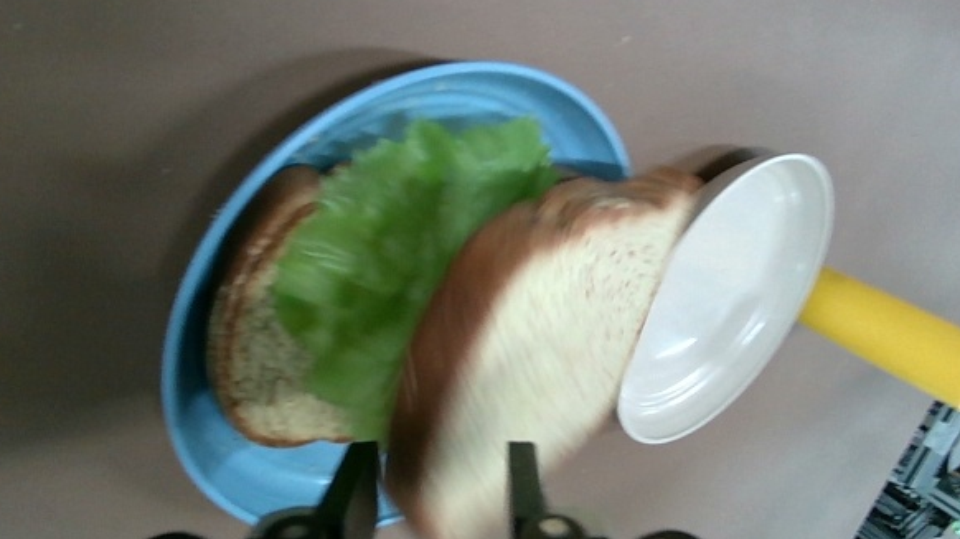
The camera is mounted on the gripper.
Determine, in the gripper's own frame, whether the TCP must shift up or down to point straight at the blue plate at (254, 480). Down
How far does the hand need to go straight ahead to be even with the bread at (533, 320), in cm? 2.2 cm
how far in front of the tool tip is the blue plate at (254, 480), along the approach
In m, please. 0.076 m
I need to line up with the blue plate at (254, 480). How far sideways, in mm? 77 mm left
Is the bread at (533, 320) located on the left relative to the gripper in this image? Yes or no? No
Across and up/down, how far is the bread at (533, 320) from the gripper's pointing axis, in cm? 2.5 cm right / 3.6 cm up
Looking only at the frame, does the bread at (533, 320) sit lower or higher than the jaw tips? Higher
